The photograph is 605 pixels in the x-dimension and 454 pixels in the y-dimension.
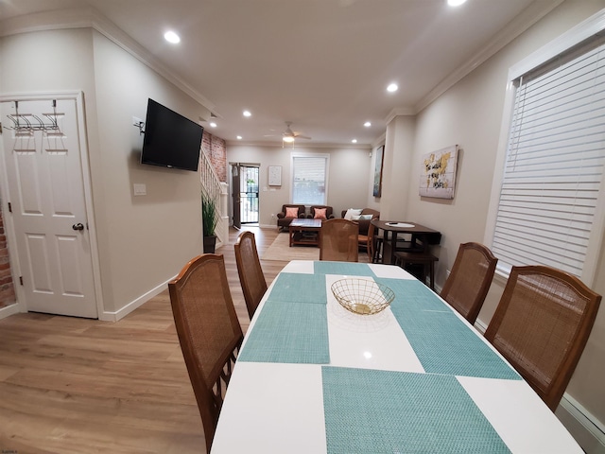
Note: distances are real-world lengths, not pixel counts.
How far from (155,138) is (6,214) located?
152cm

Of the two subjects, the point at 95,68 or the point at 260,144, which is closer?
the point at 95,68

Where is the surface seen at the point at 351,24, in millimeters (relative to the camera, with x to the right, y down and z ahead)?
(407, -1695, 1881)

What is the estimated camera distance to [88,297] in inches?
85.0

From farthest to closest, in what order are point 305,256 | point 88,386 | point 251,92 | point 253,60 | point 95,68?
point 305,256 → point 251,92 → point 253,60 → point 95,68 → point 88,386

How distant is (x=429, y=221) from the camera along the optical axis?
312 centimetres

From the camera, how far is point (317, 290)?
1245mm

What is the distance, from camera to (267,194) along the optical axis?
7.15 meters

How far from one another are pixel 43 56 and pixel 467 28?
11.9 ft

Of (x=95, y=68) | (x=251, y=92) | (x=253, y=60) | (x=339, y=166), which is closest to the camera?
(x=95, y=68)

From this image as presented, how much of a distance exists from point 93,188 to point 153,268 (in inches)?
40.8

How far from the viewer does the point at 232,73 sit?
273cm

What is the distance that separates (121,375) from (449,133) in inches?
155

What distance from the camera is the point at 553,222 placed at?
1532 mm

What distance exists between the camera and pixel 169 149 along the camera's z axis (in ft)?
8.30

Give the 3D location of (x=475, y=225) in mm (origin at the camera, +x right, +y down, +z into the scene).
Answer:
(1718, -14, 2240)

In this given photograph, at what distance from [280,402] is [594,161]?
6.83 ft

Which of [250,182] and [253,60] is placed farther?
[250,182]

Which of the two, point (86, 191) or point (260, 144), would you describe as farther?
point (260, 144)

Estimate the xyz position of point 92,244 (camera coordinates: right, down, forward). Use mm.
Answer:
(-1935, 161, 2070)

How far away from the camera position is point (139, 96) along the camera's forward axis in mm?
2330

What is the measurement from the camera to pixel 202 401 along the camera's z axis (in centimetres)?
72

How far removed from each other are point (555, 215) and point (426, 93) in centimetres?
243
